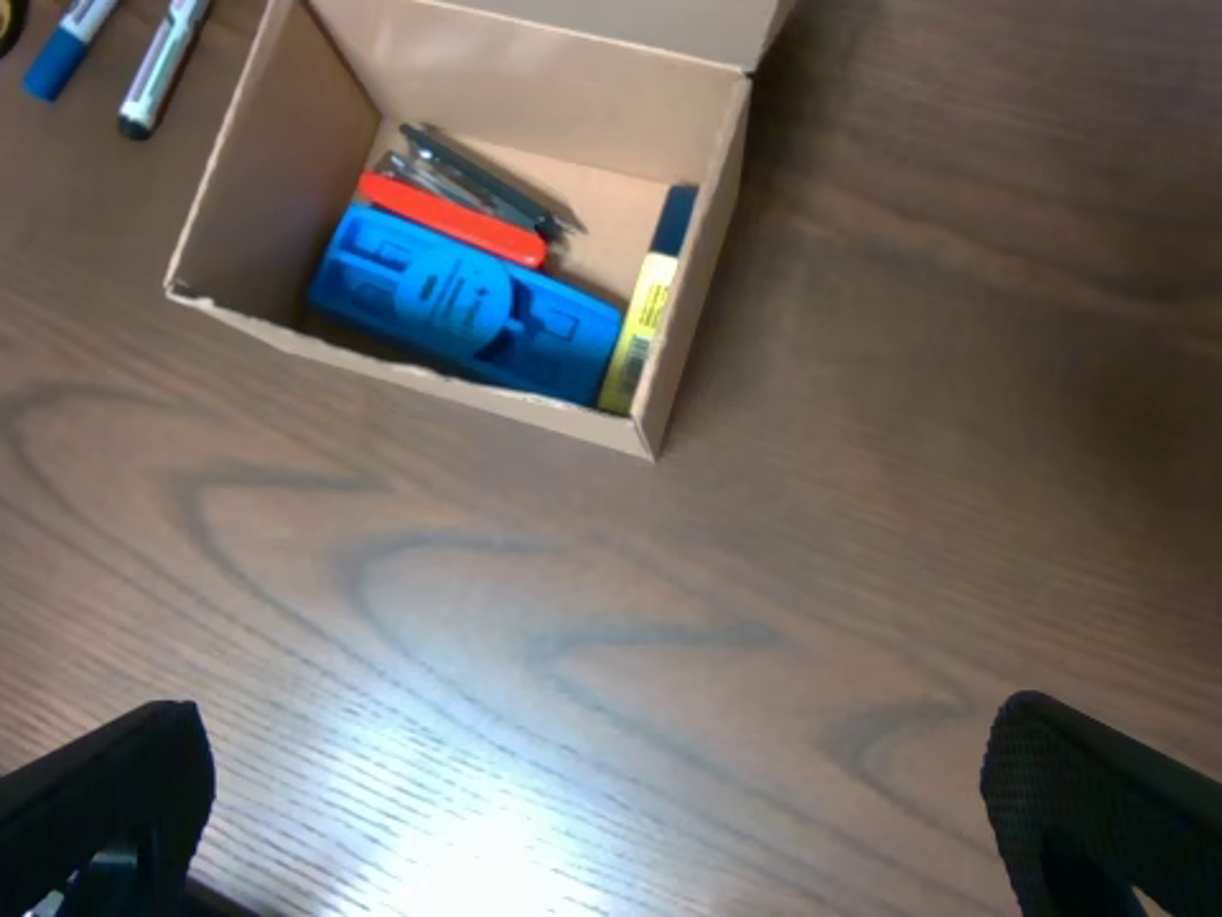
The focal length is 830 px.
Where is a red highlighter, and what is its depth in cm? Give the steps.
Position in the image: (439, 215)
Edges: (360, 184), (546, 256)
Apparent size = sqrt((546 - 360)^2 + (256 - 184)^2) = 199 px
True size ≈ 9.8 cm
Distance from the camera = focal length * true size / apparent size = 830 * 9.8 / 199 = 40.9 cm
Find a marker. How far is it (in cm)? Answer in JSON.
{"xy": [62, 54], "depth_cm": 43.9}
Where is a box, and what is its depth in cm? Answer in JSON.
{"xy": [586, 90], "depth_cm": 33.8}
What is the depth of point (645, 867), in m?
0.355
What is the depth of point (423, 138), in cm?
39.0
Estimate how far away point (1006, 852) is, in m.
0.090
